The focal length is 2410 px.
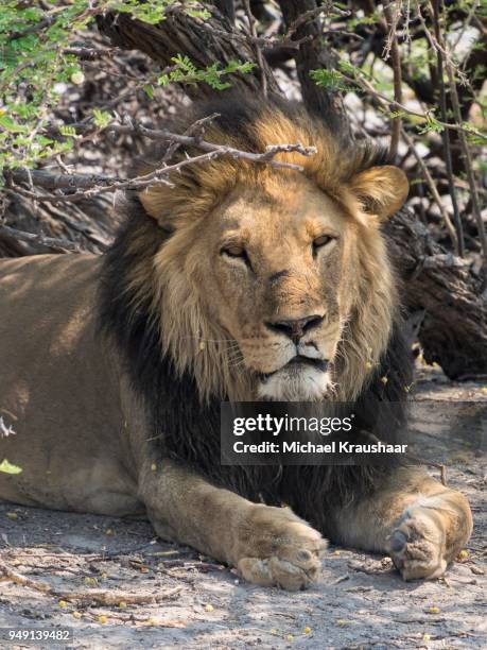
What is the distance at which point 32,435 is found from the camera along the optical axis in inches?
390

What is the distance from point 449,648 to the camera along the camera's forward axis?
656 centimetres

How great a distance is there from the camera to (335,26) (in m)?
15.4

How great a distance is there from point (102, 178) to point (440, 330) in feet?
17.6

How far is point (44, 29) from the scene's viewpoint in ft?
24.4

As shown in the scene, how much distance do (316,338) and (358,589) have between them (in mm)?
799

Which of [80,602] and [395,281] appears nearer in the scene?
[80,602]

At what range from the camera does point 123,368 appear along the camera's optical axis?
9.07 meters

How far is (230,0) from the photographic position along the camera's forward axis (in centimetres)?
1153

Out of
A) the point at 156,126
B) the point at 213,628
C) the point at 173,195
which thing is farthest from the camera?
the point at 156,126

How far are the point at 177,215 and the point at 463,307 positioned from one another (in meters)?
4.24

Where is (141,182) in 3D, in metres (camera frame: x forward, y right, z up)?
(7.40, -0.31, 0.44)

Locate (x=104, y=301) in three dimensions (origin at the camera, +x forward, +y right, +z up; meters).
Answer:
(8.87, -0.51, 0.09)

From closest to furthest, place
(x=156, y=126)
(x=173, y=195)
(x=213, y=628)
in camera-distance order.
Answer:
(x=213, y=628) < (x=173, y=195) < (x=156, y=126)

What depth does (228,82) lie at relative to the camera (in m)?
11.1

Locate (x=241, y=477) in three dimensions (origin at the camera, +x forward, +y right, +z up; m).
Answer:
(8.63, -0.01, -0.55)

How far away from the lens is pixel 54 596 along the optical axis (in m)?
7.09

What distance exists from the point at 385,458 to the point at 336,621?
1881 millimetres

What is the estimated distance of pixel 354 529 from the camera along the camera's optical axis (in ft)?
27.9

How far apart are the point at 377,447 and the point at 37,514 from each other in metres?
1.56

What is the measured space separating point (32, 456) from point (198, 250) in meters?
1.90

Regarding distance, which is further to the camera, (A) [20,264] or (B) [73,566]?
(A) [20,264]

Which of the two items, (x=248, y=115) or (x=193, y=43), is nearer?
(x=248, y=115)
